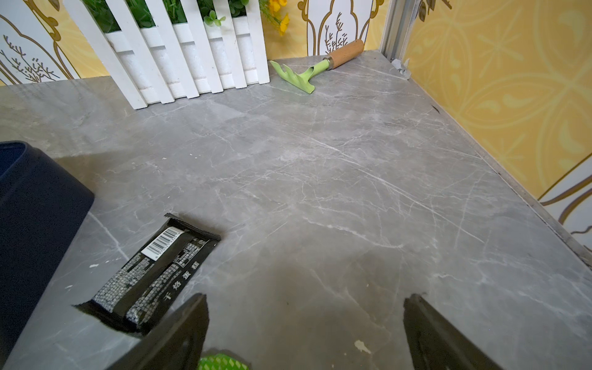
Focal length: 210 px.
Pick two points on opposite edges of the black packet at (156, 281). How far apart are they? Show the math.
Physical size: about 4.2 cm
Endpoints: (132, 256), (174, 299)
Apparent size = sqrt((174 - 132)^2 + (299 - 256)^2) = 60 px
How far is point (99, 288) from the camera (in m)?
0.153
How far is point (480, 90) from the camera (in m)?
0.284
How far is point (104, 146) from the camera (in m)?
0.253
